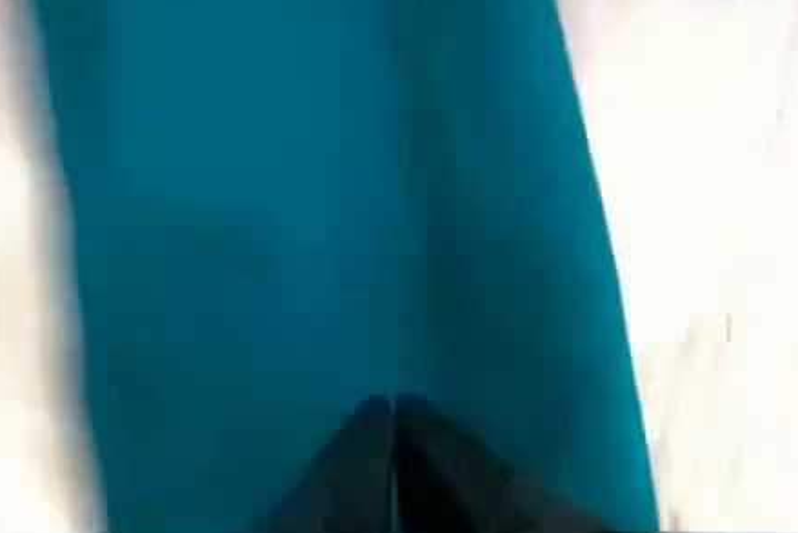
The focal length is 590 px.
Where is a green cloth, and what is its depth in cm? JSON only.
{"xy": [342, 244], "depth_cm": 14.5}
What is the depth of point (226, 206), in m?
0.151
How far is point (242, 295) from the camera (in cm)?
14.8
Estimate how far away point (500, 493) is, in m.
0.067
